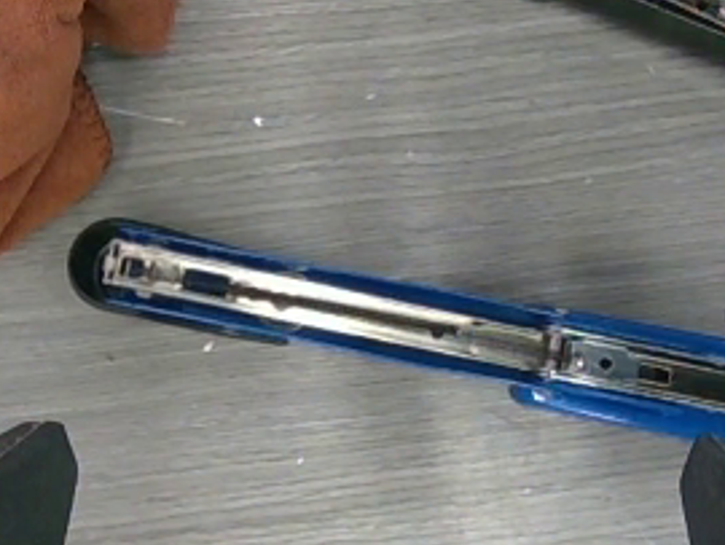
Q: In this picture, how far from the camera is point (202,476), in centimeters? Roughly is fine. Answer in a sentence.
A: In this image, the depth of point (202,476) is roughly 33 cm.
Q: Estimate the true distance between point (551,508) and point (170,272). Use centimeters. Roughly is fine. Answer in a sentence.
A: The 3D distance between point (551,508) and point (170,272) comes to 14 cm.
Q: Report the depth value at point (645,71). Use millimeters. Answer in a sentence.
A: Seen from the camera, point (645,71) lies at a depth of 346 mm.
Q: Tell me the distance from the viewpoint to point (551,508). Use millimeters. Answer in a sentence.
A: From where the picture was taken, point (551,508) is about 331 mm away.
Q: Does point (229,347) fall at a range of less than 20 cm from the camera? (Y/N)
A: N
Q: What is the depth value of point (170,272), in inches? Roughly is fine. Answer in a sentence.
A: The camera sees point (170,272) at a depth of 12 in.
